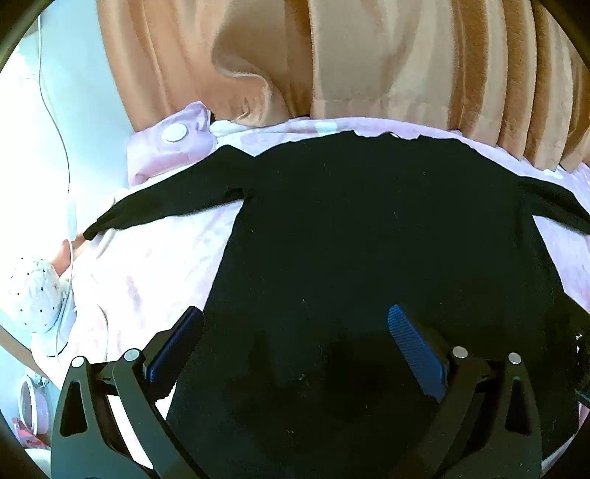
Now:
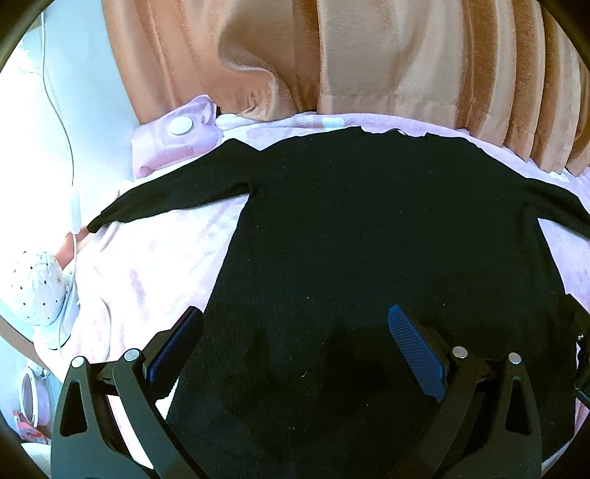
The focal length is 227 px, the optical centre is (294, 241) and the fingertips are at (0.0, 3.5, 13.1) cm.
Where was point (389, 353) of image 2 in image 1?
[387, 355]
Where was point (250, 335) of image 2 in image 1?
[251, 338]
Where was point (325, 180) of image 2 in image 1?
[319, 185]
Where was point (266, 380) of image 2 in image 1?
[267, 382]
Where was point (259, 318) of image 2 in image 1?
[257, 322]
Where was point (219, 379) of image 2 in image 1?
[219, 382]
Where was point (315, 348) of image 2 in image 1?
[315, 351]
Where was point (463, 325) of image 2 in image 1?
[461, 327]
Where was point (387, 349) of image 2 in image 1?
[385, 352]
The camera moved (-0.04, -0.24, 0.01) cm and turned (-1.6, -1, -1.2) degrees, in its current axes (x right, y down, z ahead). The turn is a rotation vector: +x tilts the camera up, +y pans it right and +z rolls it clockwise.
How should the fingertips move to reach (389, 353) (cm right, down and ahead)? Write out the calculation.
Same point in image 1: (387, 355)
Lens distortion: too large to triangulate
Depth: about 13.8 cm
Right of the camera: about 6.8 cm
Down from the camera: about 8.1 cm
Offset = (right, down, depth) - fingertips = (6.8, 8.1, 13.8) - (0.0, 3.5, 13.1) = (6.8, 4.6, 0.7) cm
Between the fingers? no
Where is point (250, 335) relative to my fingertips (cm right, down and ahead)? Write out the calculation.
Same point in image 1: (251, 338)
Lens distortion: small
Corrected for the turn = (251, 338) rotated by (1.6, 1, 1.2) degrees = (254, 329)
Parallax in y = 329 - 335 = -6 px, too small to triangulate
Depth: about 16.3 cm
Right of the camera: about -3.4 cm
Down from the camera: about 7.4 cm
Offset = (right, down, depth) - fingertips = (-3.4, 7.4, 16.3) - (0.0, 3.5, 13.1) = (-3.4, 3.9, 3.2) cm
Between the fingers? no
